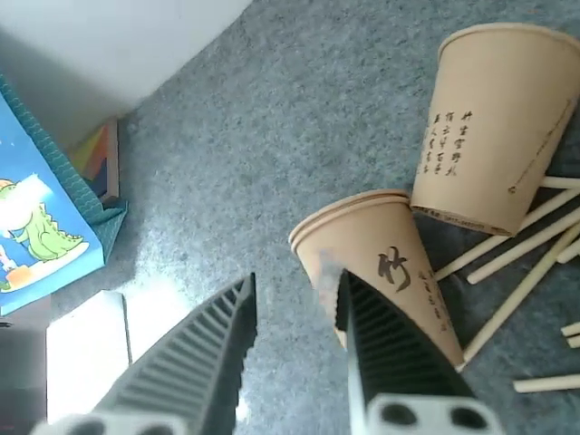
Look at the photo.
Which is the closer of the two, the point at <486, 182> or the blue printed bag @ <41, 217>? The point at <486, 182>.
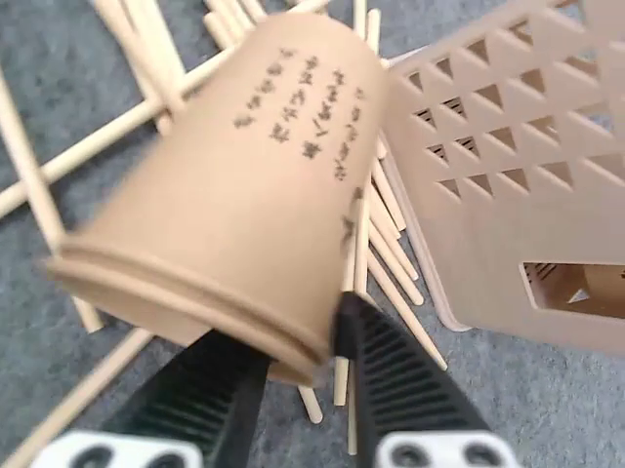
Which is the closer of the two, the point at <537, 299> or the point at <209, 400>? The point at <209, 400>.
